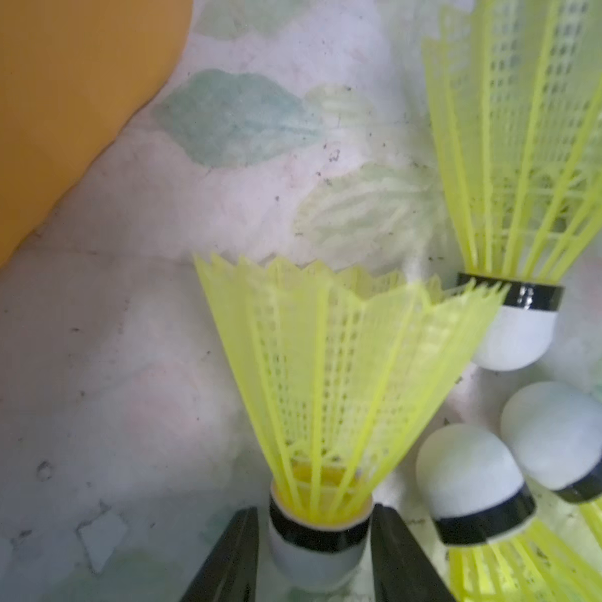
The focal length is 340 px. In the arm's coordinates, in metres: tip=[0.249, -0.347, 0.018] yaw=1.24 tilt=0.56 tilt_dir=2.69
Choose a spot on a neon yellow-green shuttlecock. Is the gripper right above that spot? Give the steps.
Neon yellow-green shuttlecock: at (564, 86)
Where the gripper would land: (314, 512)
Offset right in the image ≈ 0.054 m
Offset up in the image ≈ 0.097 m
Image right, in the arm's axes = (cos(yaw), sin(yaw)) = (cos(1.24), sin(1.24)) = (0.325, 0.946)
Image up, in the arm's axes = (-sin(yaw), cos(yaw)) = (-0.946, 0.325)
Move = offset right × image right + offset up × image up = 0.054 × (0.325, 0.946) + 0.097 × (-0.946, 0.325) = (-0.074, 0.083) m
New position = tip + move = (0.249, -0.347) + (-0.074, 0.083) = (0.175, -0.264) m
Distance to move = √((-0.074)² + 0.083²) = 0.111 m
Lined up (within 0.02 m)? 0.111 ≥ 0.02, so no
